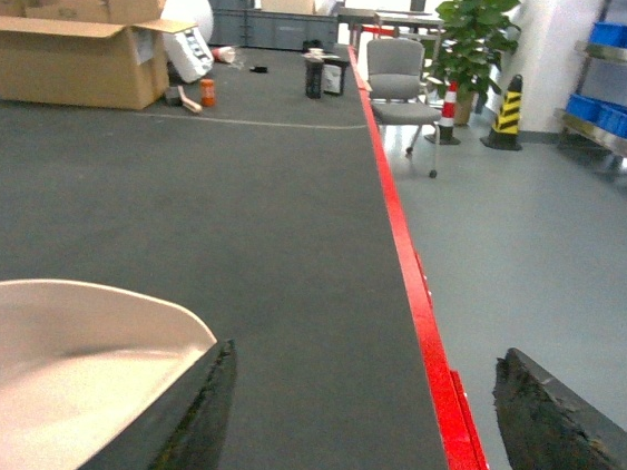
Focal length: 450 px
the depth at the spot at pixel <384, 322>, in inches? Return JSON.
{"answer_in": 23.0}
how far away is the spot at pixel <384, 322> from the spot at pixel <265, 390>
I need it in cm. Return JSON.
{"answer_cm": 19.0}
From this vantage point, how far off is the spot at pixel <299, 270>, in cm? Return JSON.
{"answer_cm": 68.5}
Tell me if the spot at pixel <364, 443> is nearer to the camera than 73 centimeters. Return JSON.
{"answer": true}
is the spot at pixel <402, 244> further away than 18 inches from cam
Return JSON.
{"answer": true}
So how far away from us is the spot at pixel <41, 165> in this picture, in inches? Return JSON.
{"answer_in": 38.9}
